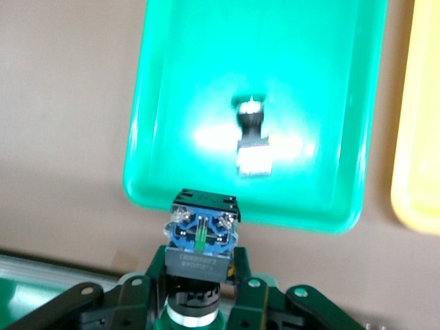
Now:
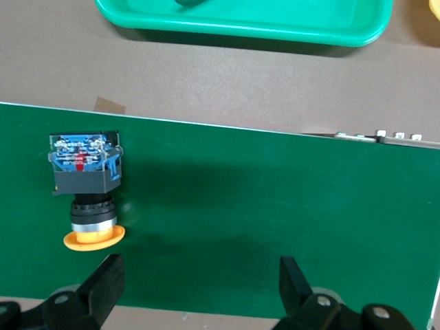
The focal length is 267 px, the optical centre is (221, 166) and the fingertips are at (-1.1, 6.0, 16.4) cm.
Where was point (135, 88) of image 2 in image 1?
[149, 245]
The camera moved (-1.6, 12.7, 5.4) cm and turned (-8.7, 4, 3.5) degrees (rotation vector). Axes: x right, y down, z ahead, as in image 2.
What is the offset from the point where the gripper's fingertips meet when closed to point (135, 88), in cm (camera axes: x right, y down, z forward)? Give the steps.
Same point in image 1: (149, 245)
Lens distortion: small
Corrected for the turn = (149, 245) rotated by (8.7, -4, -3.5) degrees = (135, 208)
Disparity in y = 208 - 88 = 120 px
Pixels from centre = 208 - 166 = 42 px
Depth = (focal length * move down - pixels from centre * move ahead) / disparity = (267 * 12.7 - 42 * 5.4) / 120 = (3390.9 - 226.8) / 120 = 3164.1 / 120 = 26.4 cm
Right of the camera = (x - centre x) * depth / focal length = (135 - 221) * 26.4 / 267 = -8.5 cm
Down from the camera = (y - centre y) * depth / focal length = (88 - 166) * 26.4 / 267 = -7.7 cm
From the fingertips = (right, down, depth) - fingertips = (-8.5, -7.7, 26.4) - (-1.1, 6.0, 16.4) = (-7.4, -13.7, 10.0) cm
Between the fingers? no
